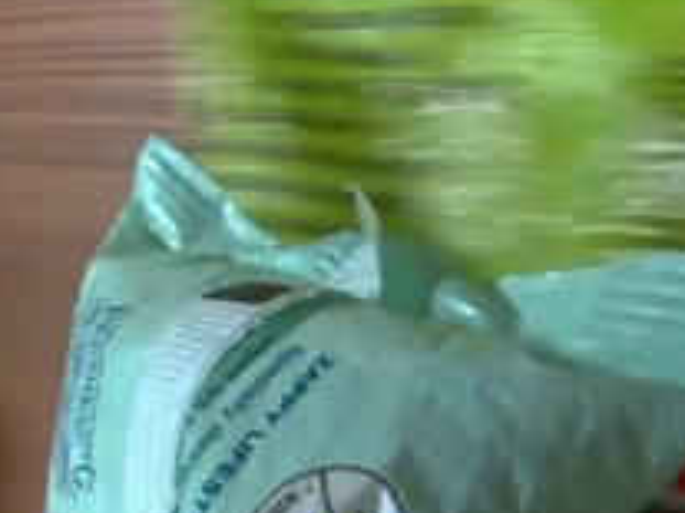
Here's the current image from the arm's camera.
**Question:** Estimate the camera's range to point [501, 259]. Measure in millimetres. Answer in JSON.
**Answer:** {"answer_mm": 155}

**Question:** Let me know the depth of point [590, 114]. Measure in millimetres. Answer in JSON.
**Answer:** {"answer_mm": 147}

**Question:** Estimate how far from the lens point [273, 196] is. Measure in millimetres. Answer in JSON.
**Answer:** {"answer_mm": 181}

